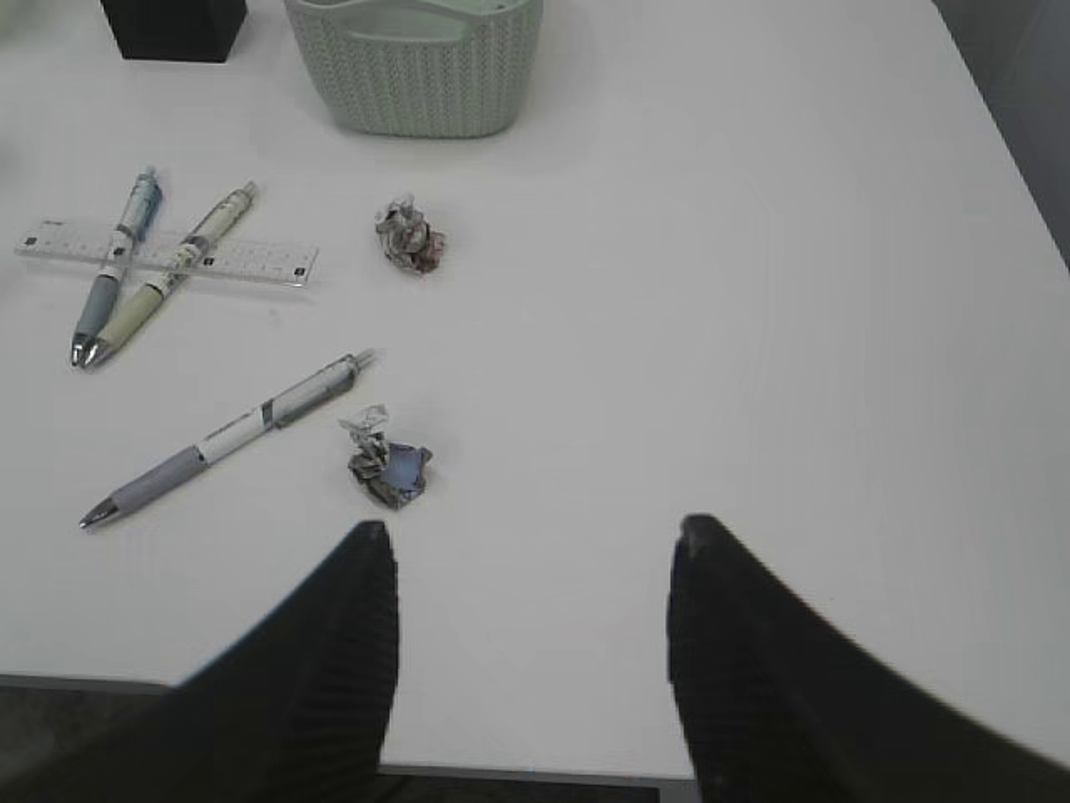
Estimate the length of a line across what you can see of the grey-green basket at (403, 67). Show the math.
Physical span ~ 13.3 cm
Edge pixels: (308, 68), (530, 68)
Apparent span = 530 - 308 = 222 px
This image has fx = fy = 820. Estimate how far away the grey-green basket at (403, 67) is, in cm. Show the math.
Distance = focal length * physical span / apparent span = 820 * 13.3 / 222 = 49.1 cm
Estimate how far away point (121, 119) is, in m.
0.53
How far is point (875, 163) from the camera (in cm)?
53.1
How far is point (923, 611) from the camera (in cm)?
35.1
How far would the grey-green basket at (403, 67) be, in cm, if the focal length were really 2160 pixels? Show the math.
Distance = focal length * physical span / apparent span = 2160 * 13.3 / 222 = 129.4 cm
